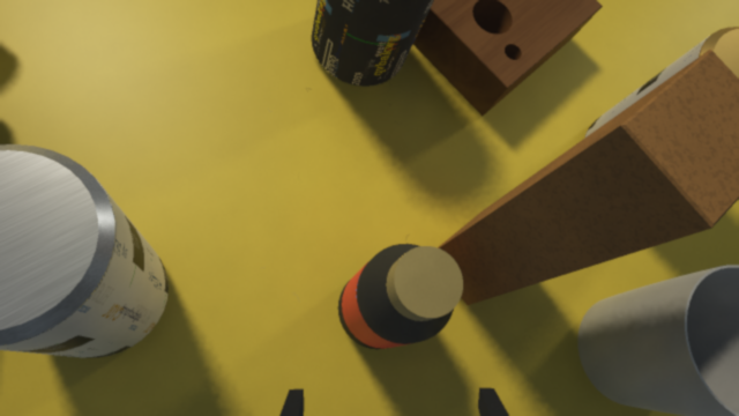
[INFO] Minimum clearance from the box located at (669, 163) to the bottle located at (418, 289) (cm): 2.3 centimeters
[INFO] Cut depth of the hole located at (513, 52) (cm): 1.0 centimeters
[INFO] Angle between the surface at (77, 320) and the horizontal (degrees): 90 deg
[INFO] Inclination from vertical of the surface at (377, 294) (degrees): 28 deg
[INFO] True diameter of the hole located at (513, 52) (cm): 1.2 centimeters
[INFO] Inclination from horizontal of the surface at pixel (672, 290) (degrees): 89 deg
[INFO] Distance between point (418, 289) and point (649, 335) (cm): 13.6 centimeters
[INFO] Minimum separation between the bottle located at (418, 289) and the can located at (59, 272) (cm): 9.3 centimeters
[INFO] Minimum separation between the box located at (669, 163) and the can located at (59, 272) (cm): 15.1 centimeters
